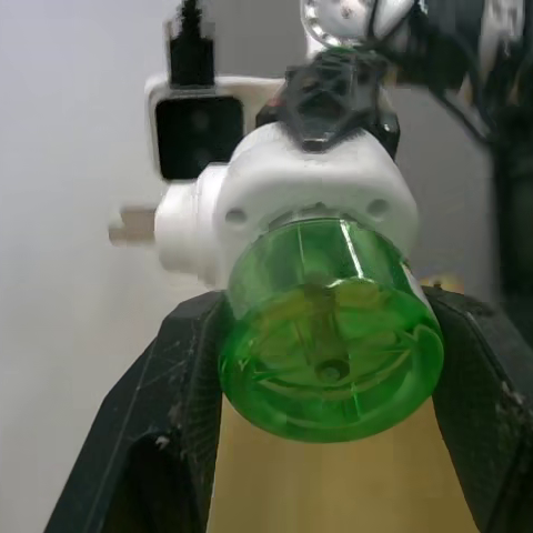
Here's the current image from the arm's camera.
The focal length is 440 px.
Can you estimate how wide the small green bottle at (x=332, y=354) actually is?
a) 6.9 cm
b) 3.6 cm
b)
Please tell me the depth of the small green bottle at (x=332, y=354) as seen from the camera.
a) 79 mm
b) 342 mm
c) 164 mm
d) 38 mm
a)
